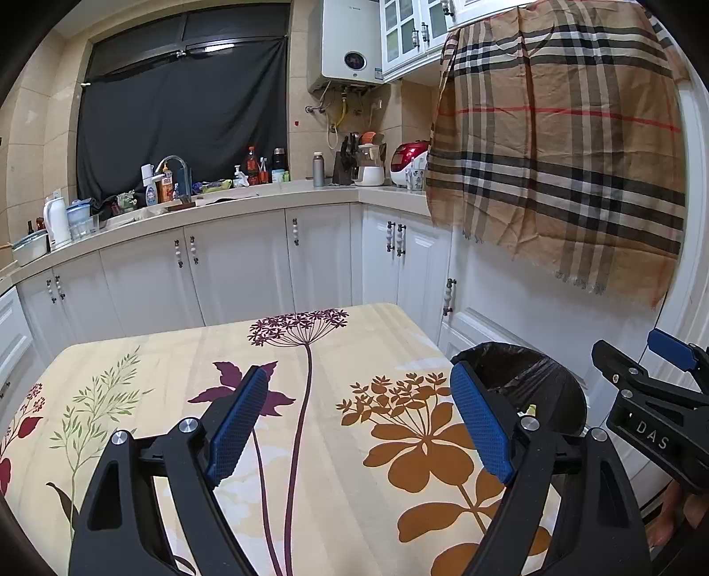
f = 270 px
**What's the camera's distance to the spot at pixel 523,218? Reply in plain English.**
Approximately 17.2 in.

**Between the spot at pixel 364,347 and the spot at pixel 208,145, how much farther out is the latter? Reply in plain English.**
34.2 in behind.

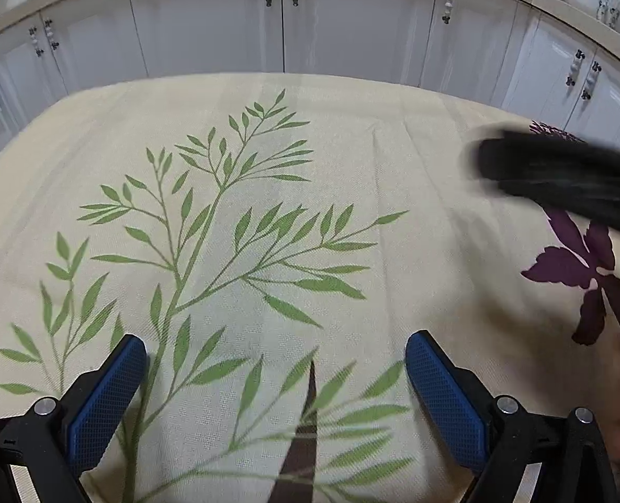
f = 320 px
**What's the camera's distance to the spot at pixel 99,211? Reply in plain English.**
Approximately 5.8 in.

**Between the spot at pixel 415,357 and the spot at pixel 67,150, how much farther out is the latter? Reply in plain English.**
3.1 in behind.

